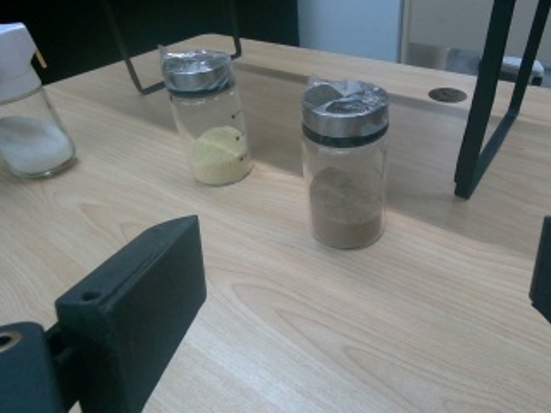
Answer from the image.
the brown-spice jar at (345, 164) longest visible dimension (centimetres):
13.6
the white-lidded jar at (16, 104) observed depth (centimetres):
39.4
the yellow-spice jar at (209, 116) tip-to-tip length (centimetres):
13.7
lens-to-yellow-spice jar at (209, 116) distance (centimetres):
36.0
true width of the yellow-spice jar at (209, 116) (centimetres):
6.5
